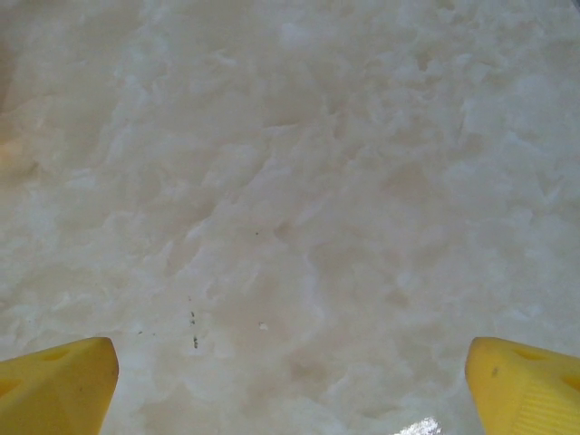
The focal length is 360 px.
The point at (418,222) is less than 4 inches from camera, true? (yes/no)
No
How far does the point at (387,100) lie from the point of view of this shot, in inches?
The point at (387,100) sits about 9.2 inches away.
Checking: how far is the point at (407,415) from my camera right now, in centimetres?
Close to 20.0 centimetres.
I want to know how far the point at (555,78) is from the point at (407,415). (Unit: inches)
9.3 inches or so.
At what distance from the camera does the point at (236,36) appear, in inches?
It's about 9.6 inches away.
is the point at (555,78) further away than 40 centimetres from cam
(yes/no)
No
